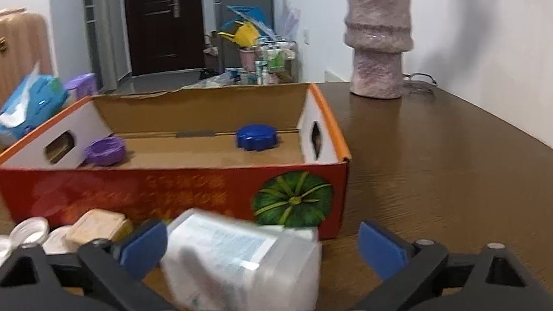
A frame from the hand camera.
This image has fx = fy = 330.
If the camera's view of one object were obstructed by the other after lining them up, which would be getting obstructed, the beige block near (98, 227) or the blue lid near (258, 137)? the blue lid
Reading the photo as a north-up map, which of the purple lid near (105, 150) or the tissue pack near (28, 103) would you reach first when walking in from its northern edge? the tissue pack
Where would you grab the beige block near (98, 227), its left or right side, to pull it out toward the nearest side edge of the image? left
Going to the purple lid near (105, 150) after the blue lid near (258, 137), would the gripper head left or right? left
